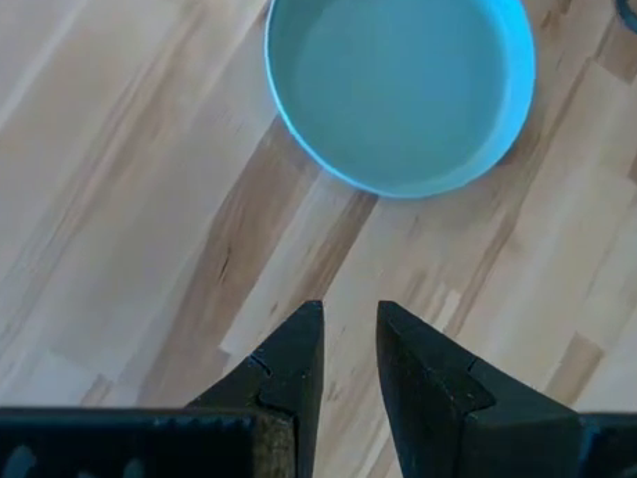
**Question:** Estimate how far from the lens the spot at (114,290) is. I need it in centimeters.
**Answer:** 27.6 centimeters

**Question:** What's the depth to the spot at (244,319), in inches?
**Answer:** 11.4 inches

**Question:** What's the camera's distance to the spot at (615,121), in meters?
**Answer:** 0.348 meters

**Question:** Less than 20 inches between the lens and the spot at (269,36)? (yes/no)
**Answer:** Yes

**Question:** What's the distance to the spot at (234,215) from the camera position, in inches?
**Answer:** 11.4 inches

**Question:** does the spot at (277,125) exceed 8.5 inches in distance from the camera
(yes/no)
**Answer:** Yes

